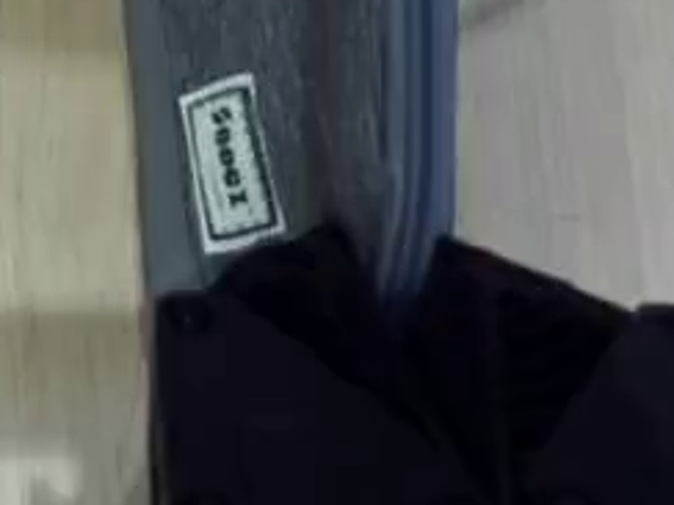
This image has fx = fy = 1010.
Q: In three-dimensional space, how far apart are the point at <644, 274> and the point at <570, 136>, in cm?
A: 4.1 centimetres
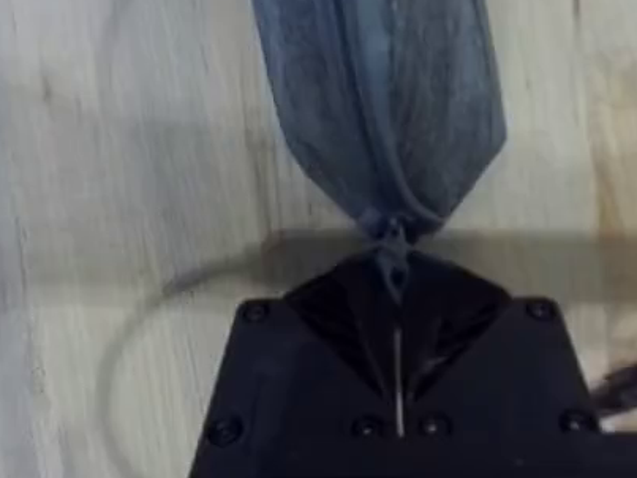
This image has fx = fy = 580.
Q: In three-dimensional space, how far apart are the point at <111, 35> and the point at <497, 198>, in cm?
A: 16.3 centimetres
